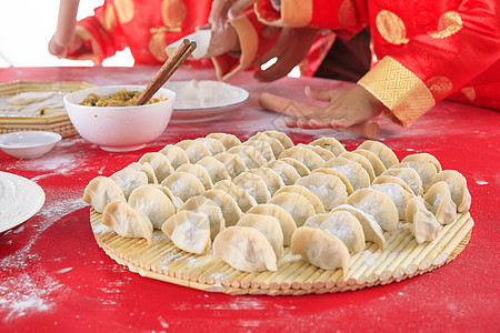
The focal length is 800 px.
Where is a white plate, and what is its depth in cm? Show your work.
Pixel: (205, 99)
Edges: (176, 101), (249, 96)
Span in the image = sqrt((249 - 176)**2 + (101 - 96)**2) = 73 px
Real span ~ 14.3 cm
Distance from the camera = focal length * real span / span in the image = 800 * 14.3 / 73 = 156.7 cm
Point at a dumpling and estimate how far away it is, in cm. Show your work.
Pixel: (246, 249)
Edges: (216, 238), (276, 262)
Span in the image = sqrt((276 - 216)**2 + (262 - 238)**2) = 65 px
Real span ~ 7.4 cm
Distance from the camera = focal length * real span / span in the image = 800 * 7.4 / 65 = 91.1 cm
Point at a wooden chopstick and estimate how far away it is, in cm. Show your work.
Pixel: (167, 70)
Edges: (137, 104), (192, 41)
Span in the image = sqrt((192 - 137)**2 + (104 - 41)**2) = 84 px
Real span ~ 12.6 cm
Distance from the camera = focal length * real span / span in the image = 800 * 12.6 / 84 = 120.0 cm
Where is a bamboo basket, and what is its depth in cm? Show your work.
Pixel: (290, 265)
Edges: (113, 259), (467, 242)
Span in the image = sqrt((467 - 113)**2 + (259 - 242)**2) = 354 px
Real span ~ 41.2 cm
Distance from the camera = focal length * real span / span in the image = 800 * 41.2 / 354 = 93.1 cm
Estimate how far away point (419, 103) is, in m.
1.407
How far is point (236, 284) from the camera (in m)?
0.901
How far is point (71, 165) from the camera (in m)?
1.269
